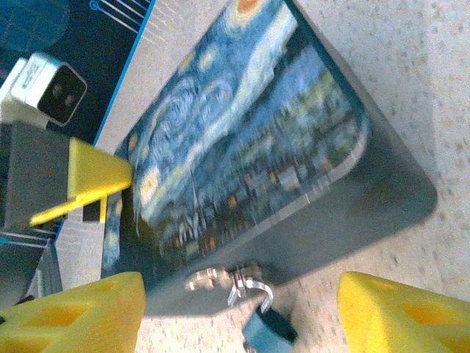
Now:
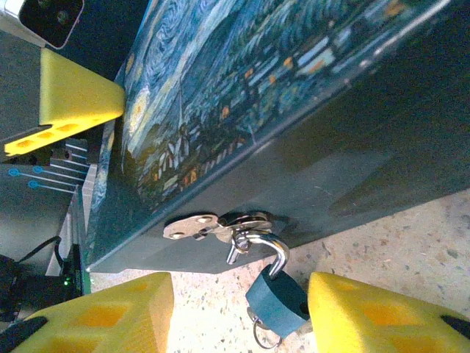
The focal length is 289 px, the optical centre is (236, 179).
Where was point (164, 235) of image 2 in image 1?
[182, 286]
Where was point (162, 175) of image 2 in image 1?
[184, 243]
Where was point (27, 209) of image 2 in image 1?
out of view
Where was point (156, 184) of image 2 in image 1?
[179, 250]
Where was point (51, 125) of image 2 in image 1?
[76, 198]
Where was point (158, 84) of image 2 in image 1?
[169, 168]
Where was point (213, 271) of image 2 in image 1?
[209, 314]
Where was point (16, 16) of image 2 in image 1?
[34, 104]
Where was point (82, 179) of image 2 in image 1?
[55, 233]
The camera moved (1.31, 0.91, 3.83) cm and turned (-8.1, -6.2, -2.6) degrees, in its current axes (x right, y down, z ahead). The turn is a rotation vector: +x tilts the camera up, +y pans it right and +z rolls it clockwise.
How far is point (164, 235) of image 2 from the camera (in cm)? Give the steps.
Same point in image 1: (182, 286)
Lens distortion: small
Without the rotation = (182, 286) rotated by (8.1, 6.2, 2.6) degrees = (212, 239)
Disparity in x = 212 - 164 = 48 px
Pixels from centre = 212 - 236 = -24 px
Depth = (focal length * move right - pixels from centre * move ahead) / disparity = (289 * 1.31 - (-24) * 3.83) / 48 = (378.59 - (-91.92)) / 48 = 470.51 / 48 = 9.8 cm
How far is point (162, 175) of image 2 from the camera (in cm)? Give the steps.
Same point in image 1: (184, 243)
Lens distortion: small
Without the rotation = (184, 243) rotated by (8.1, 6.2, 2.6) degrees = (215, 199)
Disparity in x = 215 - 162 = 53 px
Pixels from centre = 215 - 236 = -21 px
Depth = (focal length * move right - pixels from centre * move ahead) / disparity = (289 * 1.31 - (-21) * 3.83) / 53 = (378.59 - (-80.43)) / 53 = 459.02 / 53 = 8.7 cm
